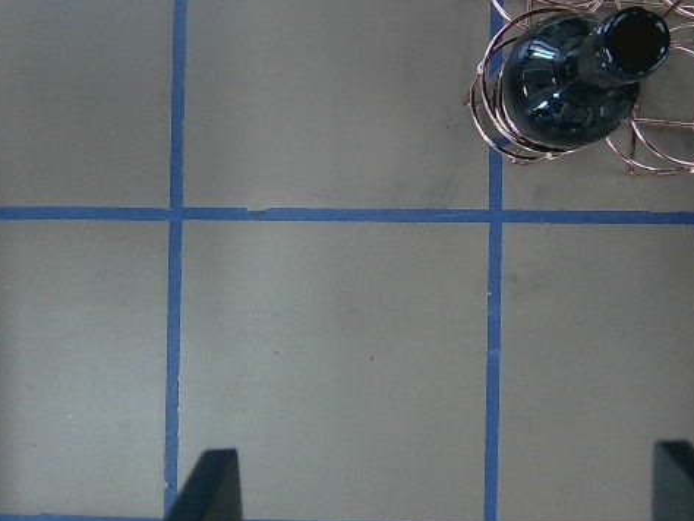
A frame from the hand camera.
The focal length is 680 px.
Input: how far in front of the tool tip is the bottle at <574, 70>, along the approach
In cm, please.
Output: 17.1 cm.
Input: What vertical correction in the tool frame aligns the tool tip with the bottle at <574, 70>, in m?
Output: 0.105 m up.
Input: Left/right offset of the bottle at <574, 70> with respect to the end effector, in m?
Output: 0.073 m right.
